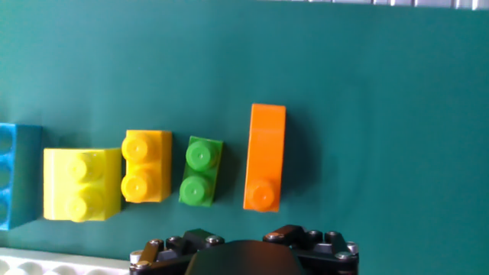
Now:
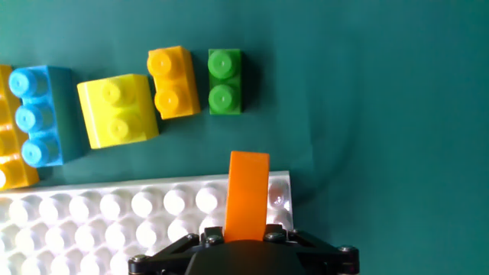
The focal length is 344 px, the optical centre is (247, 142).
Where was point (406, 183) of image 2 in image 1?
out of view
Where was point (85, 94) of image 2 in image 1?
[50, 162]
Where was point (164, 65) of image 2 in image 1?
[139, 150]
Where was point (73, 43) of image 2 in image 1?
[51, 103]
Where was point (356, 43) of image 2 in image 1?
[338, 155]
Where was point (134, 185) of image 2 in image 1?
[82, 263]
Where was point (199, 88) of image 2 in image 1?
[173, 173]
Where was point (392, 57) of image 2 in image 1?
[371, 175]
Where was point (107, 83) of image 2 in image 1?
[75, 157]
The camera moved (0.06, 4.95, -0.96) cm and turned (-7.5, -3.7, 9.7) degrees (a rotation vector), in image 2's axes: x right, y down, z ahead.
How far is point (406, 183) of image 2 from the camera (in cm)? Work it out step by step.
Same point in image 1: out of view, so can't triangulate
Depth ≈ 35.9 cm
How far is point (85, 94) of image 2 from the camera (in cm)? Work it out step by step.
Same point in image 1: (50, 162)
Lens distortion: small
With the camera's turn undone = (50, 162) rotated by (7.5, 3.7, -9.7) degrees = (81, 147)
Disparity in y = 147 - 94 = 53 px
Pixels from centre = 147 - 142 = 5 px
Depth = (focal length · move down - pixels from centre · move ahead) / disparity = (344 · 4.95 - 5 · (-0.96)) / 53 = (1702.8 - (-4.8)) / 53 = 1707.6 / 53 = 32.2 cm
